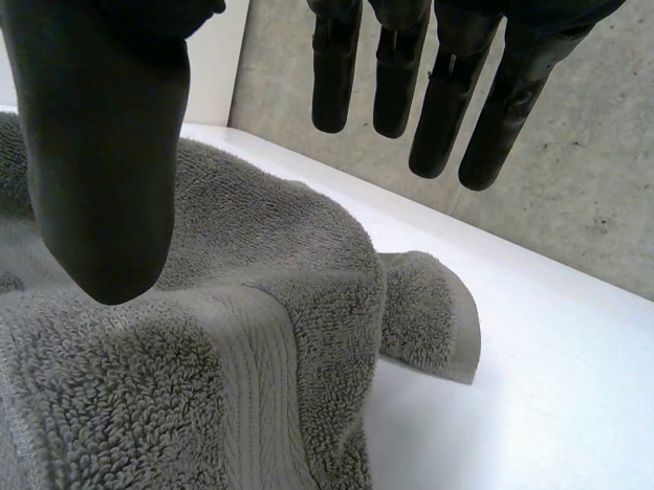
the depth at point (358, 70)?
Around 30.1 in.
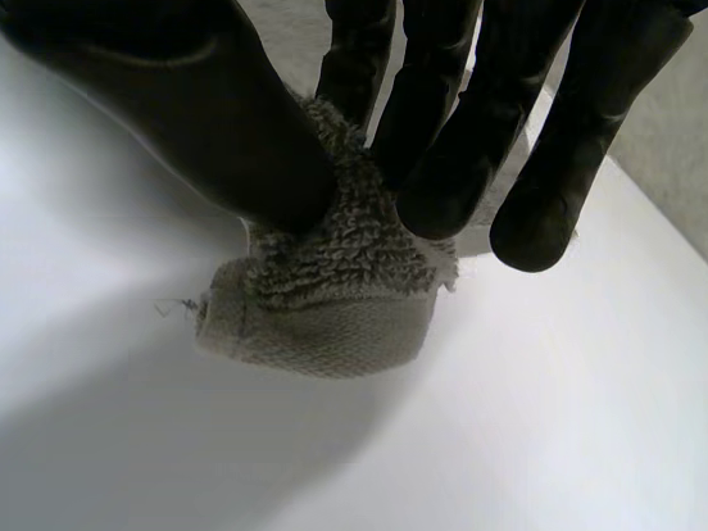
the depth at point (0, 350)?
Around 5.6 in.
